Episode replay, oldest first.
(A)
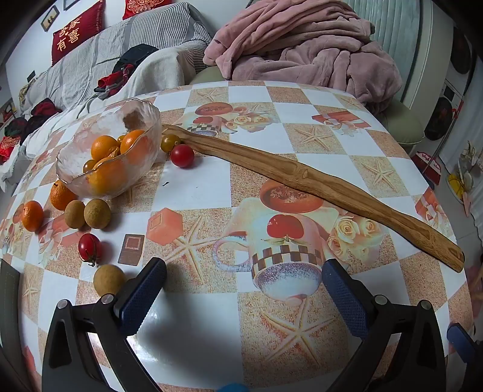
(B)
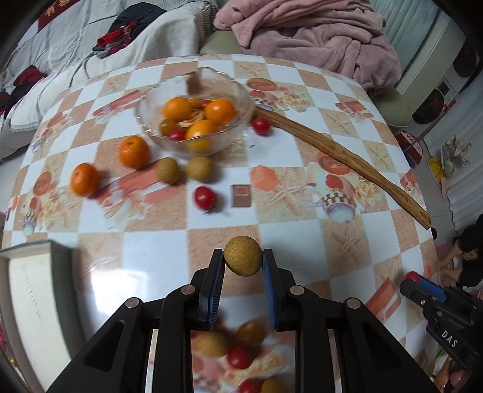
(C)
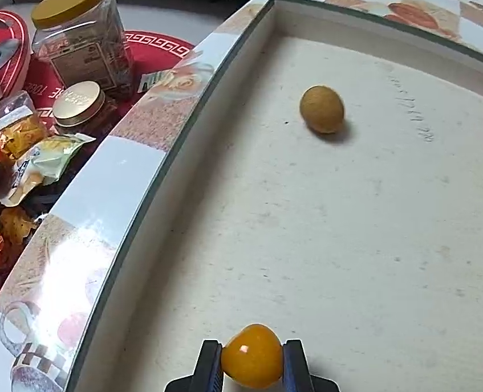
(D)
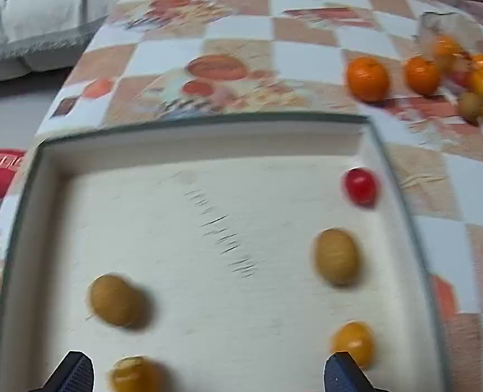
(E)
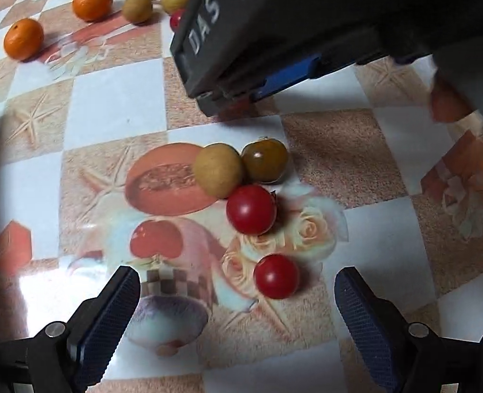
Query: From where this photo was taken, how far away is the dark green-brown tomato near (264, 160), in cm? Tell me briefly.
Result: Somewhere near 13.5cm.
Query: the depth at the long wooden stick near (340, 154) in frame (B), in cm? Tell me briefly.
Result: Approximately 21.6cm.
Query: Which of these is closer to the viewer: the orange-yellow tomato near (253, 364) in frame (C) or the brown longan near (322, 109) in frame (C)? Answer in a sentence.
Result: The closer one is the orange-yellow tomato.
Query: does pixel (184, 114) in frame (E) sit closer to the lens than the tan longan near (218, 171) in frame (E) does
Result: No
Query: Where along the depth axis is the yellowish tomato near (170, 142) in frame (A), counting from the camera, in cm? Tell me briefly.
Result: 16.7cm.
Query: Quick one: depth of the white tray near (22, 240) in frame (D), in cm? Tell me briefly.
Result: 15.8cm, roughly.
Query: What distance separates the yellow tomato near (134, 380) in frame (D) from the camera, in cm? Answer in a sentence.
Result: The depth is 12.4cm.
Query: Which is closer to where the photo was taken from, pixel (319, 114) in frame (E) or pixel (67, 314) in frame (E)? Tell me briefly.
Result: Pixel (67, 314) in frame (E), I think.
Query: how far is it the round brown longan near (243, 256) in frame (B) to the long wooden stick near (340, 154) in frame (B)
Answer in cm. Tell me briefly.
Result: Around 19.6cm.
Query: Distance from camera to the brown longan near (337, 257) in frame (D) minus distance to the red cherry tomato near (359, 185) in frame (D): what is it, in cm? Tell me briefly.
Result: -3.5cm, approximately.
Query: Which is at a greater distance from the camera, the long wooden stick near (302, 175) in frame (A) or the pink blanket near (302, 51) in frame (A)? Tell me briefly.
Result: The pink blanket, by depth.
